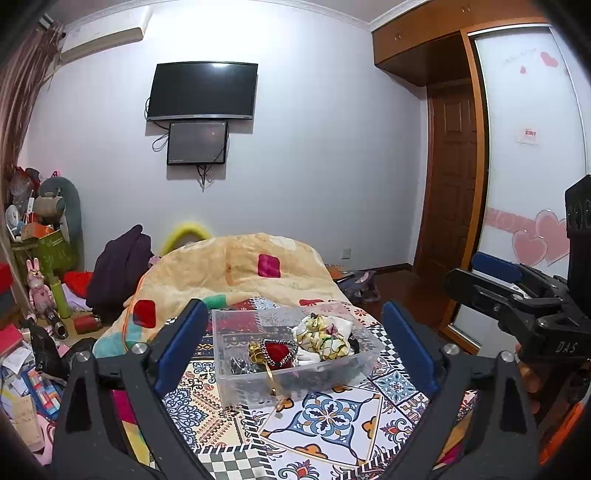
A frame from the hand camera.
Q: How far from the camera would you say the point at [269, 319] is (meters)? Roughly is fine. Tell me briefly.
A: It's roughly 0.41 metres from the lens.
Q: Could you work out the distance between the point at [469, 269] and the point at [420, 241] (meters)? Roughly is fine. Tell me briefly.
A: Looks like 1.11 metres.
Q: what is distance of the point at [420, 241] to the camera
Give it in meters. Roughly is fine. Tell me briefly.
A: I'd say 2.09 metres.
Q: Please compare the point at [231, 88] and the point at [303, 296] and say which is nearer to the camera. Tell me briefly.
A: The point at [303, 296] is nearer.
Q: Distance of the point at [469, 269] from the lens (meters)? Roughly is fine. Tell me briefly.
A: Depth: 1.02 metres.
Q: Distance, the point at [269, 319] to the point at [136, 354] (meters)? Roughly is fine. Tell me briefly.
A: Around 0.36 metres.
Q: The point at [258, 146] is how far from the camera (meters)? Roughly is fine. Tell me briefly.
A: I'd estimate 1.45 metres.
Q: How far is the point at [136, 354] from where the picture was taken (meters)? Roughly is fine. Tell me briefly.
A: I'd estimate 0.06 metres.
